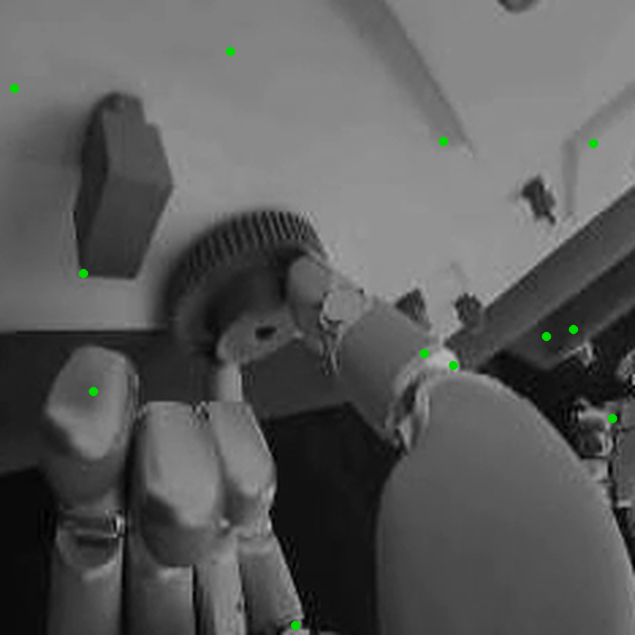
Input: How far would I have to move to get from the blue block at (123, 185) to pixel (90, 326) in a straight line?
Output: 7.5 centimetres
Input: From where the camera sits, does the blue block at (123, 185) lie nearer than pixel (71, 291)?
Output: Yes
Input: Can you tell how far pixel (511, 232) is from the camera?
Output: 23.1 centimetres
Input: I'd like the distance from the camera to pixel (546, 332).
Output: 134.4 centimetres
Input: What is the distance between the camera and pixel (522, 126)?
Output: 14.0 centimetres
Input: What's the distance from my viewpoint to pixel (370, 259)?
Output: 17.8 centimetres
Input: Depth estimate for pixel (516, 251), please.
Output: 26.5 centimetres
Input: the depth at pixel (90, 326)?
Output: 11.4 centimetres
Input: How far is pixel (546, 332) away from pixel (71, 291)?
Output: 160.2 centimetres
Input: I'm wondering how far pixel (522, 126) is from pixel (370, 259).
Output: 8.5 centimetres
